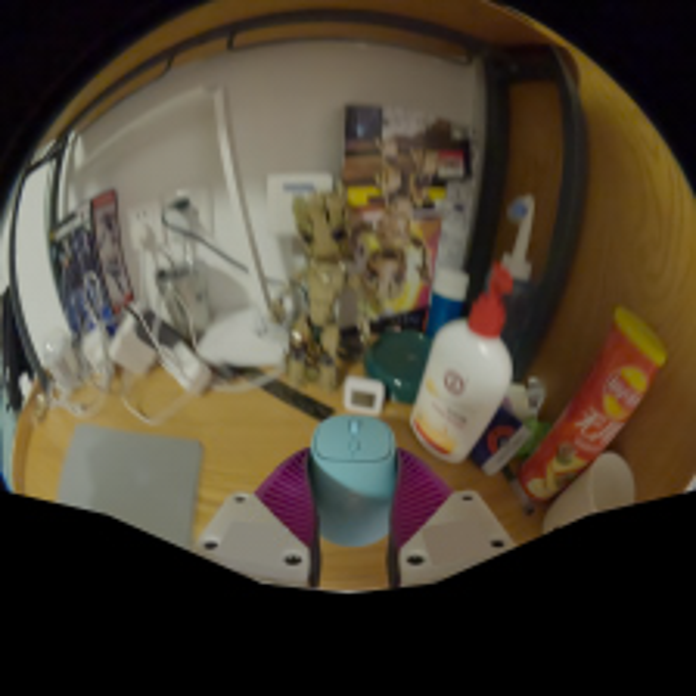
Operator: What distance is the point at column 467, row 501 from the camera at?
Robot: 0.090 m.
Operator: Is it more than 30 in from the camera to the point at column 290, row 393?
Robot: No.
